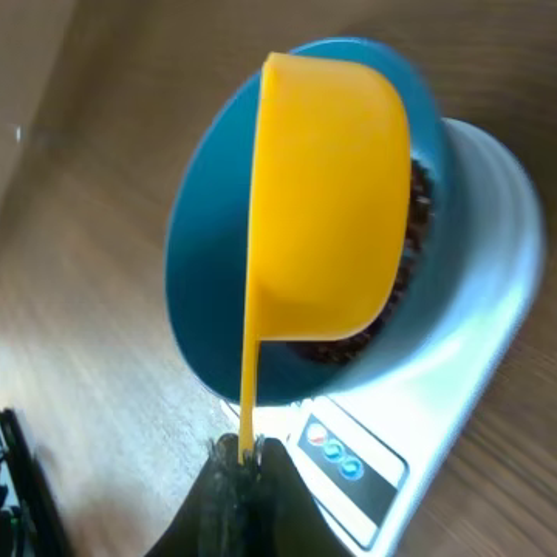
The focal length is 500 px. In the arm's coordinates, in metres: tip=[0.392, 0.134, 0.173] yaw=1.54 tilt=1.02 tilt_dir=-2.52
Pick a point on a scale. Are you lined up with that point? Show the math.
Scale: at (365, 433)
Going straight down, the gripper lands at: (548, 451)
Gap right in the picture ≈ -0.080 m
Gap up in the picture ≈ 0.008 m
Picture right, in the arm's axes = (cos(yaw), sin(yaw)) = (cos(1.54), sin(1.54)) = (0.031, 1.000)
Picture up, in the arm's axes = (-sin(yaw), cos(yaw)) = (-1.000, 0.031)
Move = gap right × picture right + gap up × picture up = -0.080 × (0.031, 1.000) + 0.008 × (-1.000, 0.031) = (-0.010, -0.080) m
New position = tip + move = (0.392, 0.134) + (-0.010, -0.080) = (0.382, 0.054) m
Distance to move = √((-0.010)² + (-0.080)²) = 0.081 m
Lined up (within 0.02 m)? 0.081 ≥ 0.02, so no
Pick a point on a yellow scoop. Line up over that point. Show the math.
Yellow scoop: at (331, 133)
Going straight down, the gripper lands at: (548, 451)
Gap right in the picture ≈ 0.020 m, after correcting for the viewing angle (in raw pixels, the point is left of the landing spot)
Gap up in the picture ≈ 0.063 m
Picture right, in the arm's axes = (cos(yaw), sin(yaw)) = (cos(1.54), sin(1.54)) = (0.031, 1.000)
Picture up, in the arm's axes = (-sin(yaw), cos(yaw)) = (-1.000, 0.031)
Move = gap right × picture right + gap up × picture up = 0.020 × (0.031, 1.000) + 0.063 × (-1.000, 0.031) = (-0.062, 0.022) m
New position = tip + move = (0.392, 0.134) + (-0.062, 0.022) = (0.330, 0.156) m
Distance to move = √((-0.062)² + 0.022²) = 0.066 m
Lined up already (within 0.02 m)? 0.066 ≥ 0.02, so no
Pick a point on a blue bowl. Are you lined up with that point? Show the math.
Blue bowl: at (208, 226)
Going straight down, the gripper lands at: (548, 451)
Gap right in the picture ≈ -0.142 m
Gap up in the picture ≈ 0.124 m
Picture right, in the arm's axes = (cos(yaw), sin(yaw)) = (cos(1.54), sin(1.54)) = (0.031, 1.000)
Picture up, in the arm's axes = (-sin(yaw), cos(yaw)) = (-1.000, 0.031)
Move = gap right × picture right + gap up × picture up = -0.142 × (0.031, 1.000) + 0.124 × (-1.000, 0.031) = (-0.128, -0.138) m
New position = tip + move = (0.392, 0.134) + (-0.128, -0.138) = (0.264, -0.004) m
Distance to move = √((-0.128)² + (-0.138)²) = 0.188 m
Lined up (within 0.02 m)? 0.188 ≥ 0.02, so no
